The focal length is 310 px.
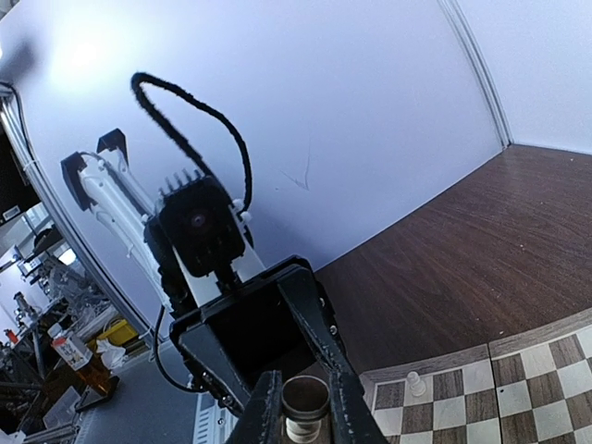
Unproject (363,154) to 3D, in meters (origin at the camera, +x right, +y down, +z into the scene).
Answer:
(0.133, -0.138, 0.649)

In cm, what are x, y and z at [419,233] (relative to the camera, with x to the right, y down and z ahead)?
(21.6, 2.6, 54.4)

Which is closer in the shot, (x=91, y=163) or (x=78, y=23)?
(x=91, y=163)

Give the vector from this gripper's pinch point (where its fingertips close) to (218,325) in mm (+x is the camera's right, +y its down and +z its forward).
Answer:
(-49, 7, 79)

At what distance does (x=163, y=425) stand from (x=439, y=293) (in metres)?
0.476

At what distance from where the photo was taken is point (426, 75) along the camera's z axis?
0.626 meters

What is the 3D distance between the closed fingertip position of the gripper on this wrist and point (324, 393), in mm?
8

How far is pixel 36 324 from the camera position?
2.358 metres

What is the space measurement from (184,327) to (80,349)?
695 mm

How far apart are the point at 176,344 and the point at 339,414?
0.439 ft

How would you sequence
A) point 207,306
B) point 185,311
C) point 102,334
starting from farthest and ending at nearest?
point 102,334 > point 185,311 > point 207,306

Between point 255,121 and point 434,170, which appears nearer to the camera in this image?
point 255,121

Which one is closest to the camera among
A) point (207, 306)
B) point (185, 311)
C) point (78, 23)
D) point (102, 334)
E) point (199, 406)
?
point (207, 306)

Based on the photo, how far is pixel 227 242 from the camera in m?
0.170

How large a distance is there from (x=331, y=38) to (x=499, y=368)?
63.0 cm

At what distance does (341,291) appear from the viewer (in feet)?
1.703

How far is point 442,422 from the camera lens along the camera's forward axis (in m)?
0.213

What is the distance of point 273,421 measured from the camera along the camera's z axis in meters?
0.065

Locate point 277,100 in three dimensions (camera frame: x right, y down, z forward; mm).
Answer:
(-46, -236, 593)

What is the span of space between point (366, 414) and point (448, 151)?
72.9 centimetres

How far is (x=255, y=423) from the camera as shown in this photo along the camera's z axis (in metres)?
0.064

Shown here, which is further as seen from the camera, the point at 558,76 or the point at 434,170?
the point at 434,170

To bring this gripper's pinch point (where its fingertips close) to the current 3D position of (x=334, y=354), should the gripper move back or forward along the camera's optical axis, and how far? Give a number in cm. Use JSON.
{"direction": "forward", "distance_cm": 3.8}

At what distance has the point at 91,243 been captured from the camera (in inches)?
23.05

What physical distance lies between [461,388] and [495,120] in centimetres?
69.3

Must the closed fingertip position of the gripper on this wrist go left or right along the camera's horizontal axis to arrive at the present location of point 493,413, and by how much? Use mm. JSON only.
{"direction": "right", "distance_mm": 158}

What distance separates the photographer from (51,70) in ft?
1.581
